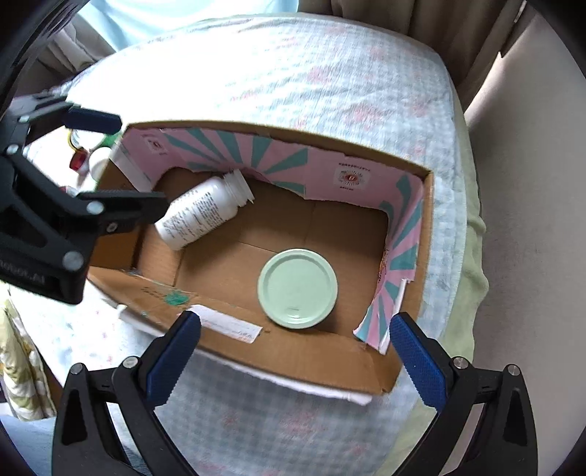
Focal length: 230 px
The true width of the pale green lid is 2.6 in.
